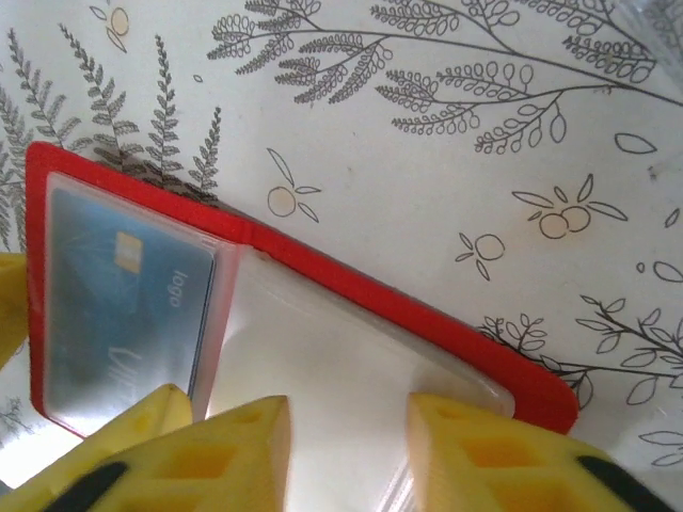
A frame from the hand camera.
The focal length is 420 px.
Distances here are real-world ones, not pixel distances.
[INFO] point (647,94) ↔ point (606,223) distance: 0.022 m.
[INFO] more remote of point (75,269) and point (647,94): Point (75,269).
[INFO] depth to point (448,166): 0.087 m.
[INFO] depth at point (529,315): 0.086 m.
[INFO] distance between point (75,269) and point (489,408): 0.125 m.
